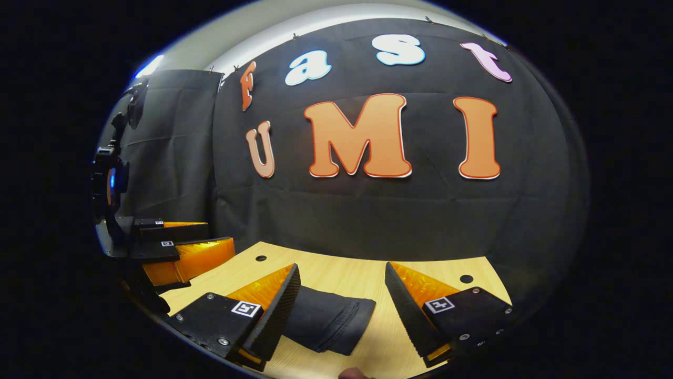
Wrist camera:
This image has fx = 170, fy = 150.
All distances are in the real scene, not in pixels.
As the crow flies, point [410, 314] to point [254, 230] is 41.4 inches.
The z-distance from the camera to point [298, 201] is 27.2 inches.
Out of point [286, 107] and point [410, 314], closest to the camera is point [410, 314].
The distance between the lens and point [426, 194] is 19.6 inches.
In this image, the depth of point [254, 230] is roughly 37.0 inches.
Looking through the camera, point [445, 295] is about 2.9 inches away.
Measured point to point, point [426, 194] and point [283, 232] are 26.7 inches apart.
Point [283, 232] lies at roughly 31.5 inches from the camera.
